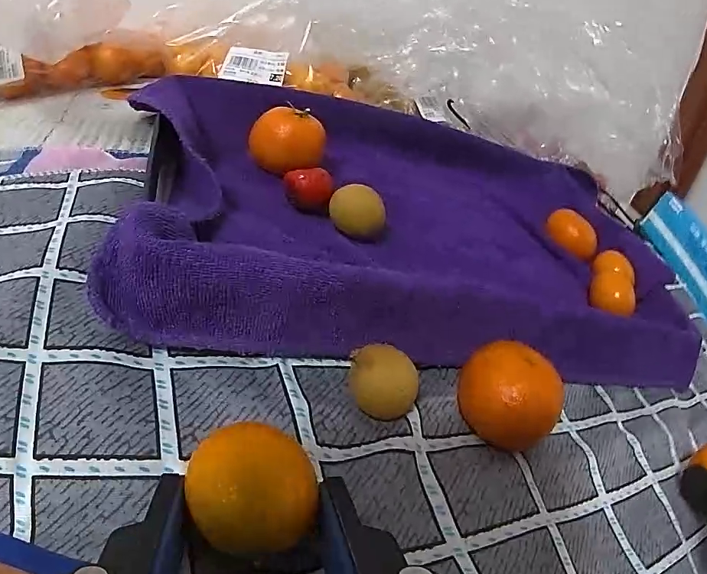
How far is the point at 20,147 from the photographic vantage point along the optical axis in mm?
220

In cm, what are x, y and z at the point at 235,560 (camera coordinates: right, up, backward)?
(-2.7, -6.6, -9.7)

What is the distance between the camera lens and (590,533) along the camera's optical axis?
0.145 meters

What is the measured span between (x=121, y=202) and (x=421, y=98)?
293 mm

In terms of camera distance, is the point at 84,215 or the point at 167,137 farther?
the point at 167,137

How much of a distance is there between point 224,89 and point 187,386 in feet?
0.706

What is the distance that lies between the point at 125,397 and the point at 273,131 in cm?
16.6

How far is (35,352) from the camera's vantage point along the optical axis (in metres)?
0.121

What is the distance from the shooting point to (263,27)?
0.368 meters

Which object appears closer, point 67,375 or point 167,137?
point 67,375

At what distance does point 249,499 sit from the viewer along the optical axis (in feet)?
0.305

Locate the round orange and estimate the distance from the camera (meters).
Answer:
[252,486], 0.094 meters

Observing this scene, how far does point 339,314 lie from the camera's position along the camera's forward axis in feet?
0.497

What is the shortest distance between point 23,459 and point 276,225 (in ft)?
0.482

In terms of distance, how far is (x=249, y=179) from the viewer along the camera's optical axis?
0.241 metres

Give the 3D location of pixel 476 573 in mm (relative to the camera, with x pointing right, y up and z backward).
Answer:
(41, -81, -117)

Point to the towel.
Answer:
(451, 268)

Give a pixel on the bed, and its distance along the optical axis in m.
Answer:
(106, 406), 0.118 m

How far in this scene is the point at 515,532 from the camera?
0.134 m

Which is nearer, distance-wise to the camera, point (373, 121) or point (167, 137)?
point (167, 137)
